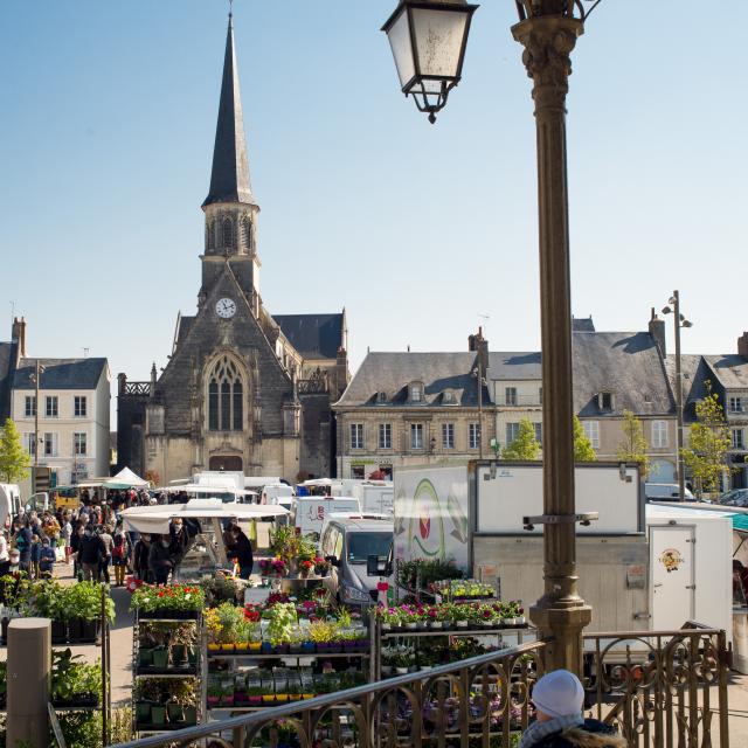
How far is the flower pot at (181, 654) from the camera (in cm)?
980.5
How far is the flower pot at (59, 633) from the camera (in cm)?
932.0
